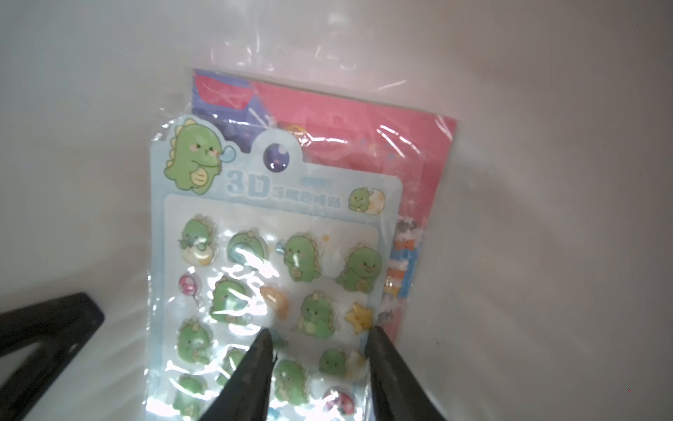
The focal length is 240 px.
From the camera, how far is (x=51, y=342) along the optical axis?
0.239ft

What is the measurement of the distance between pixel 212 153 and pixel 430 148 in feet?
0.255

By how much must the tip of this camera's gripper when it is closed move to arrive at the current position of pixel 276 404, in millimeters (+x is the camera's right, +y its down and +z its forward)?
(-20, 27, 5)

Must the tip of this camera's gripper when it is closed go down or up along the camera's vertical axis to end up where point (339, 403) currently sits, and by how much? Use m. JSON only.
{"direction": "down", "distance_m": 0.025}

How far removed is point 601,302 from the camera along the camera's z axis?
0.084 metres

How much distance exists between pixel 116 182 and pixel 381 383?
11.4 centimetres

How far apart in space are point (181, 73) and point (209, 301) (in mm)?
79

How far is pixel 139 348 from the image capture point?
10.3 centimetres

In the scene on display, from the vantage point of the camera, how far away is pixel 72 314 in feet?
0.260

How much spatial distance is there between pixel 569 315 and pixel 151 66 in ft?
0.552

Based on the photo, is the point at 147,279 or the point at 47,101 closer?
the point at 47,101

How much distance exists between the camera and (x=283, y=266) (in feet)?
0.298

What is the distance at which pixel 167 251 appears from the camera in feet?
0.305

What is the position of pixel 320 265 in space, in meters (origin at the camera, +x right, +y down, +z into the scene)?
(-0.001, 0.021, 0.089)

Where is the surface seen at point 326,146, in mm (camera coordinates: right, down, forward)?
(1, -20, 82)

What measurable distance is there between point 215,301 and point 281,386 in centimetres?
4.3

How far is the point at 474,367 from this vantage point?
0.316 ft

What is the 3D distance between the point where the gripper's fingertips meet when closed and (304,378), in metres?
0.017

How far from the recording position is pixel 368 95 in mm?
82

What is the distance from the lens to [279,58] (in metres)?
0.081

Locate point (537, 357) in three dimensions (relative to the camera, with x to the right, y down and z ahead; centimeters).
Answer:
(8.2, 5.3, 9.0)

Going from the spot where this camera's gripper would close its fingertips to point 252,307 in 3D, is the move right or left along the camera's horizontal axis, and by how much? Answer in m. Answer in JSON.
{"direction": "left", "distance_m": 0.029}

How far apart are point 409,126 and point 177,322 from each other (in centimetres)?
11.6
